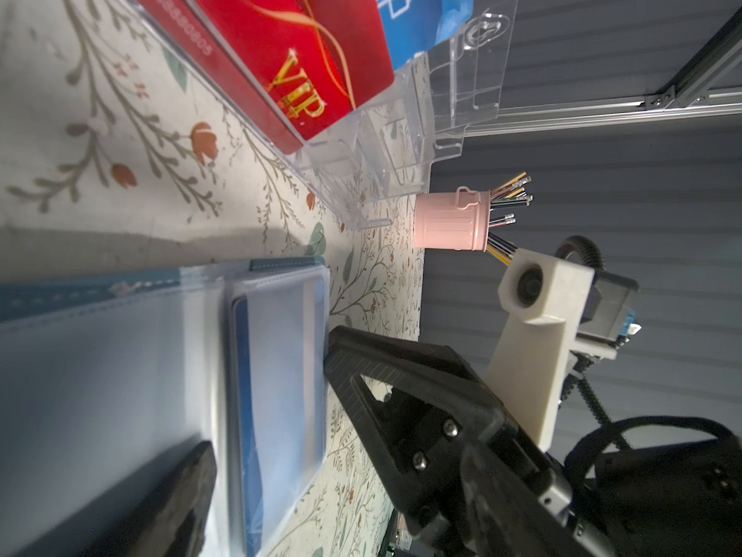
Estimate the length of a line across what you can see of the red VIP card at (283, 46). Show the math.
True span ≈ 2.3 cm
Edge pixels: (251, 72), (310, 25)
Apparent span = √((310 - 251)² + (72 - 25)²) = 75 px
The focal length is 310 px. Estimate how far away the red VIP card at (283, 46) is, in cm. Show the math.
Distance = focal length × true span / apparent span = 310 × 2.3 / 75 = 9.5 cm
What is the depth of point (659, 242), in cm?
60.6
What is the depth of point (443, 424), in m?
0.149
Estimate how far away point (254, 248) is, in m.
0.129
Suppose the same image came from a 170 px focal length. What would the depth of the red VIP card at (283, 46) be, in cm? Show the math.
Distance = focal length × true span / apparent span = 170 × 2.3 / 75 = 5.2 cm
